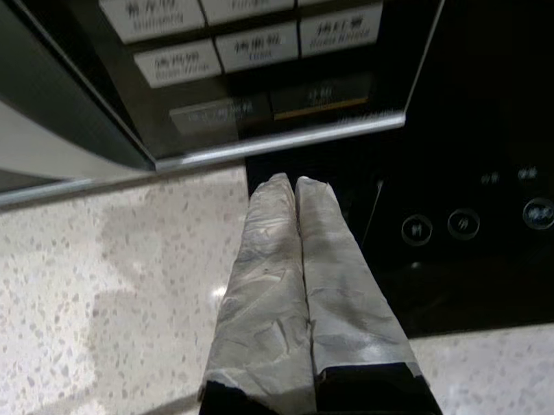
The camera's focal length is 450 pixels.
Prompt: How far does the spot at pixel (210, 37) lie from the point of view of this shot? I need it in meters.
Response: 0.12 m

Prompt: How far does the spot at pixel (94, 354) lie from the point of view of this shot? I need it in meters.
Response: 0.20 m

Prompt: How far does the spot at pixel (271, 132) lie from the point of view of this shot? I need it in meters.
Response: 0.17 m

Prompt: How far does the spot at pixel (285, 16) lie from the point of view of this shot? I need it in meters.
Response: 0.12 m

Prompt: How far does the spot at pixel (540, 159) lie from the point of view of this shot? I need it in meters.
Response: 0.20 m

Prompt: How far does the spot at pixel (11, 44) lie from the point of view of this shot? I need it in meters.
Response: 0.10 m

